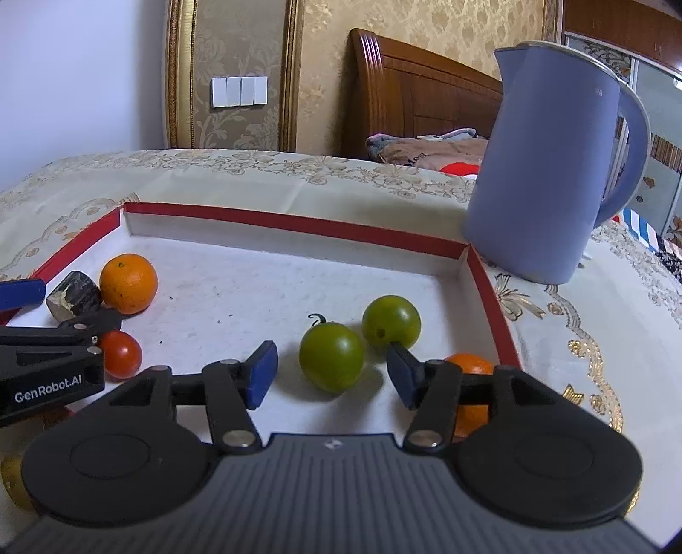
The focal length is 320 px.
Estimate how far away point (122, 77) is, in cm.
62.1
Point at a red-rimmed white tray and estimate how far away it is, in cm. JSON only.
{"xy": [242, 278], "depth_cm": 23.0}
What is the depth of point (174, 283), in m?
0.219
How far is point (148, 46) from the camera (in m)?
0.615
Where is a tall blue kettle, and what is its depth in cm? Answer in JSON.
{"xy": [536, 206], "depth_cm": 24.6}
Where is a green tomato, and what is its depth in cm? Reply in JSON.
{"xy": [389, 320], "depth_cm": 17.0}
